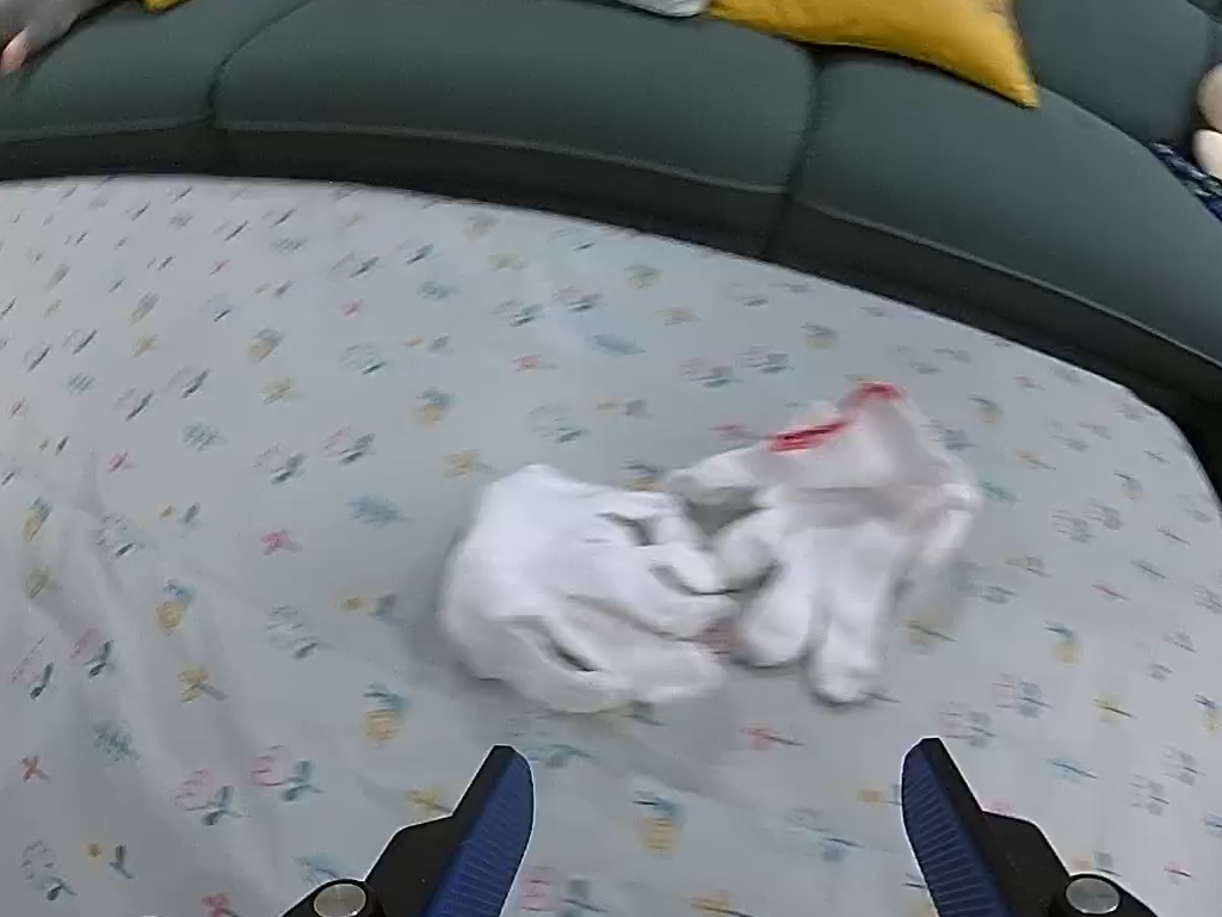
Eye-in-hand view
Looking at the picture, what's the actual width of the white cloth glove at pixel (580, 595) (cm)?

Around 8.6 cm

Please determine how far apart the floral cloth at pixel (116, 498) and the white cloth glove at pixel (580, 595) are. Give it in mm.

Around 208 mm

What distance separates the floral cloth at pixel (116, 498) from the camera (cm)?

Around 22.9 cm

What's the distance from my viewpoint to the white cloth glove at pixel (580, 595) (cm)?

Around 22.7 cm

